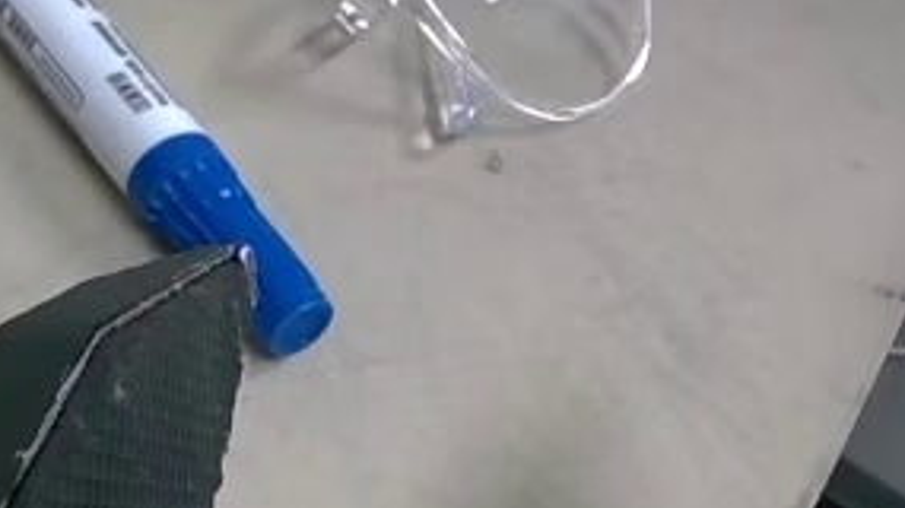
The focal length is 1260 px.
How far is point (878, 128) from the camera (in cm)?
19.5
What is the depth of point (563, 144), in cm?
17.0
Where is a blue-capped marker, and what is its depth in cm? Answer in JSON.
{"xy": [154, 150], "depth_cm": 13.5}
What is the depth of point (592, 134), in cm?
17.3
